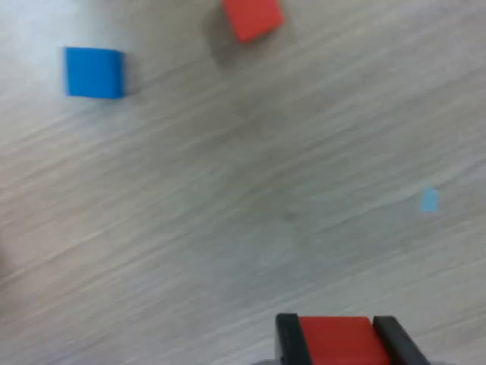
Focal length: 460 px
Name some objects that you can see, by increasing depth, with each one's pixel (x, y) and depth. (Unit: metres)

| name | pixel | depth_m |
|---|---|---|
| blue cube | [97, 73] | 0.243 |
| light blue tape piece | [429, 203] | 0.293 |

